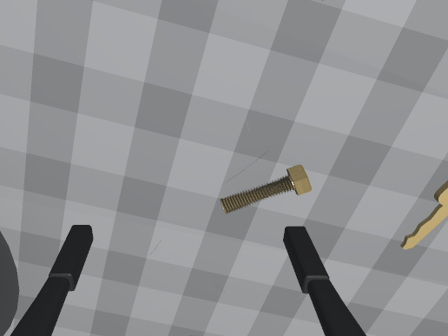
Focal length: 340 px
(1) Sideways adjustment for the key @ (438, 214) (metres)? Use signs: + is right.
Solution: +0.121
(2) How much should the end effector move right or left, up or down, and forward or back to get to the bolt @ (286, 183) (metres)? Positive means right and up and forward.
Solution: (+0.044, +0.012, +0.021)
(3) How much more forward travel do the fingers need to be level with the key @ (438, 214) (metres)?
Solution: 0.025
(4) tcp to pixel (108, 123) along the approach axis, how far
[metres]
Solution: 0.030
